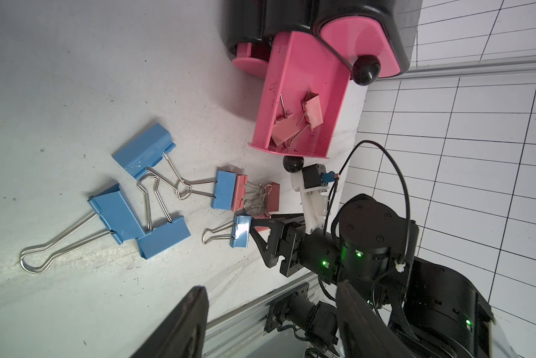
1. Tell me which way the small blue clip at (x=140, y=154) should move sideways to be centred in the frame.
Right.
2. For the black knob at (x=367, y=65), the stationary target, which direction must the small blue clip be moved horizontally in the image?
Right.
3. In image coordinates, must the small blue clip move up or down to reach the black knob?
Up.
